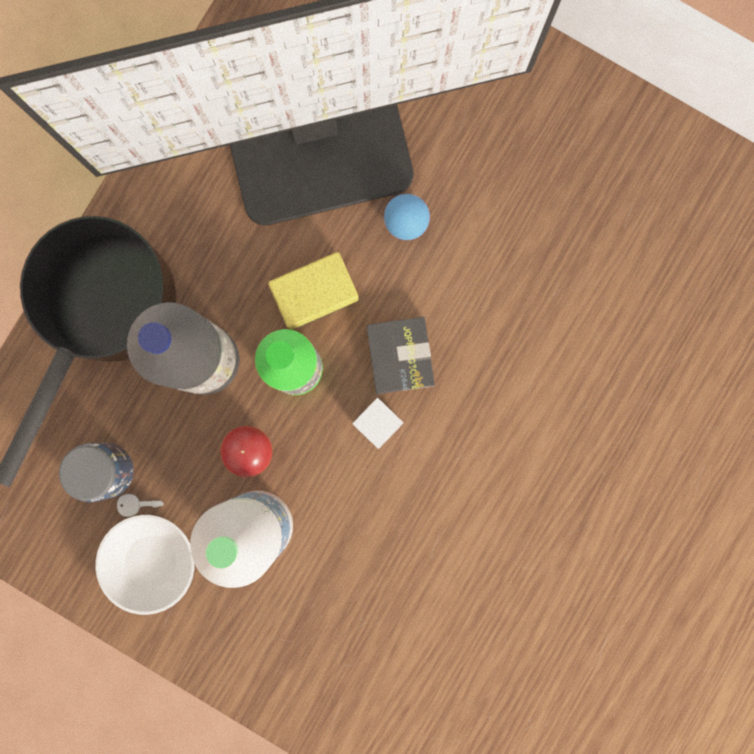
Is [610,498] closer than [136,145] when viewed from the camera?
No

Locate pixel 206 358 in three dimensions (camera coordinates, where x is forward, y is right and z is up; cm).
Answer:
(111.7, -17.8, 1.9)

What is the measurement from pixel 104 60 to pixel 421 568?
28.31 inches

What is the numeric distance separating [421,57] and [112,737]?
5.480 feet

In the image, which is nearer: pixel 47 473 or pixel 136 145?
pixel 136 145

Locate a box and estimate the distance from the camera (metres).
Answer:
[400, 355], 1.324 metres

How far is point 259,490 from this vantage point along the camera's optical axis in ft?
4.404

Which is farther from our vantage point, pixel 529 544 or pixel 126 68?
pixel 529 544

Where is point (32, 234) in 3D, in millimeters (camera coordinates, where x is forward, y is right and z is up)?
(2290, -739, 305)

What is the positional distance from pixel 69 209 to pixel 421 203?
1220mm

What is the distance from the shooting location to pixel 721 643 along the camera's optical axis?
4.367 feet

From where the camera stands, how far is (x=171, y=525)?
1306 mm

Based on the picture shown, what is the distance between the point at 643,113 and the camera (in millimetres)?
1368

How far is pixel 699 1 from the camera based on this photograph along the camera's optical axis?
231.6 cm

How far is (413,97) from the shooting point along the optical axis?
1247 millimetres

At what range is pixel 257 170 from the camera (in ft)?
4.443

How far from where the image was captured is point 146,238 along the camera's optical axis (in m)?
1.360

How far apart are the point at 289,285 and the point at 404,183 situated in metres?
0.198

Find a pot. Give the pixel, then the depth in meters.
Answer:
(84, 305), 1.351 meters
